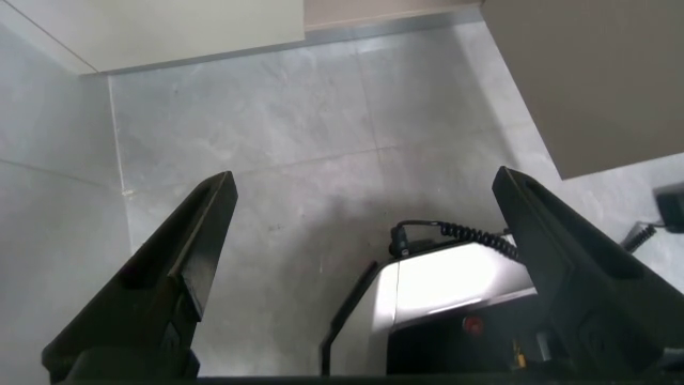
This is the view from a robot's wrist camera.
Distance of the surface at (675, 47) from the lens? 17.7 inches
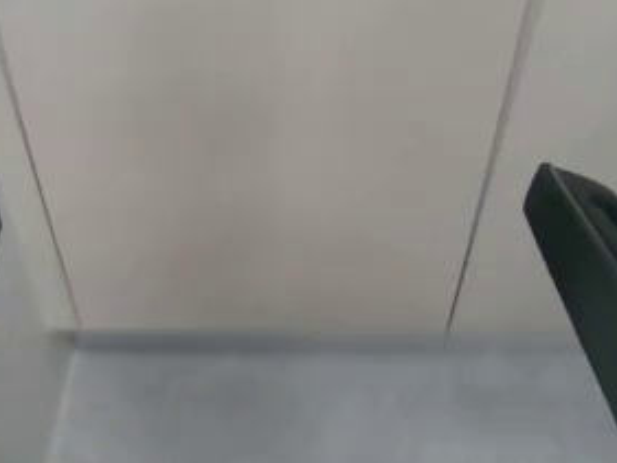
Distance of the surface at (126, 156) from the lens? 22.9 inches
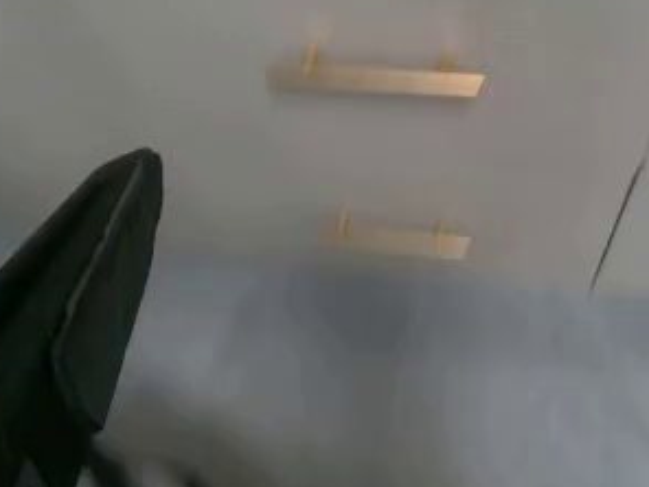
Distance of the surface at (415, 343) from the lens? 31.5 inches
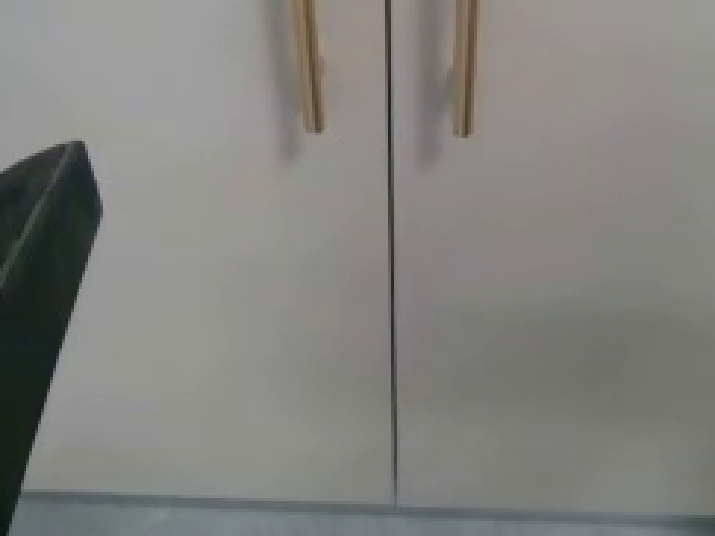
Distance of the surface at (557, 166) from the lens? 21.4 inches
